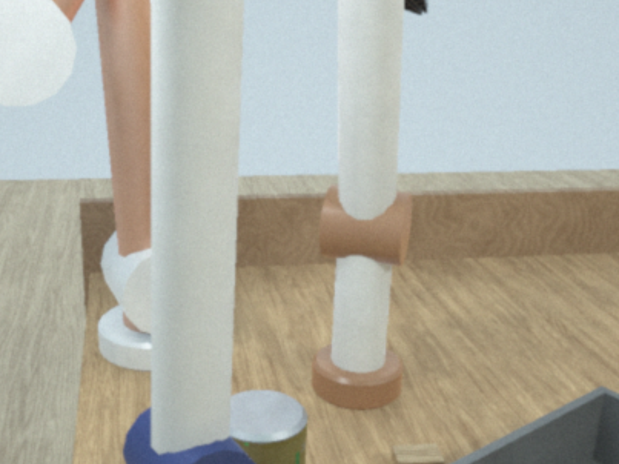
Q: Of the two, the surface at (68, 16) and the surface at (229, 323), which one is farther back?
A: I'd go with the surface at (68, 16).
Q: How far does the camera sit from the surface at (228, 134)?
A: Its depth is about 0.470 m.
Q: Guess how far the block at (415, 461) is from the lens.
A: Approximately 0.762 m.
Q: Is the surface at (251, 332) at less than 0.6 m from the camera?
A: No
